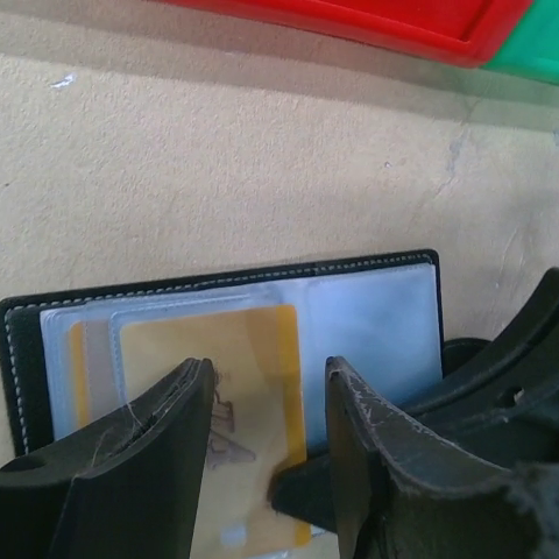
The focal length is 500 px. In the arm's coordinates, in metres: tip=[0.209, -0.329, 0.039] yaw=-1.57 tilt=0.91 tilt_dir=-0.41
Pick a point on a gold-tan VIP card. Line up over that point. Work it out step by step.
Gold-tan VIP card: at (246, 338)
Going straight down, the gripper lands at: (245, 360)
Gap right in the image: about 0.001 m
Gap up in the image: about 0.007 m
Image right, in the arm's axes = (cos(yaw), sin(yaw)) = (cos(-1.57), sin(-1.57)) = (0.001, -1.000)
Image up, in the arm's axes = (-sin(yaw), cos(yaw)) = (1.000, 0.001)
Move = gap right * image right + gap up * image up = 0.001 * (0.001, -1.000) + 0.007 * (1.000, 0.001) = (0.007, -0.001) m
Target = tip + move = (0.209, -0.329) + (0.007, -0.001) = (0.216, -0.330) m
Length of the move = sqrt(0.007^2 + (-0.001)^2) = 0.007 m
Lined up before moving (within 0.02 m)? 0.007 < 0.02, so yes
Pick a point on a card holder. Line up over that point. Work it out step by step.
Card holder: at (19, 311)
Going straight down, the gripper lands at: (245, 360)
Gap right in the image: about -0.065 m
Gap up in the image: about 0.017 m
Image right, in the arm's axes = (cos(yaw), sin(yaw)) = (cos(-1.57), sin(-1.57)) = (0.001, -1.000)
Image up, in the arm's axes = (-sin(yaw), cos(yaw)) = (1.000, 0.001)
Move = gap right * image right + gap up * image up = -0.065 * (0.001, -1.000) + 0.017 * (1.000, 0.001) = (0.017, 0.065) m
Target = tip + move = (0.209, -0.329) + (0.017, 0.065) = (0.226, -0.264) m
Length of the move = sqrt(0.017^2 + 0.065^2) = 0.067 m
Lined up before moving (within 0.02 m)? 0.067 >= 0.02, so no
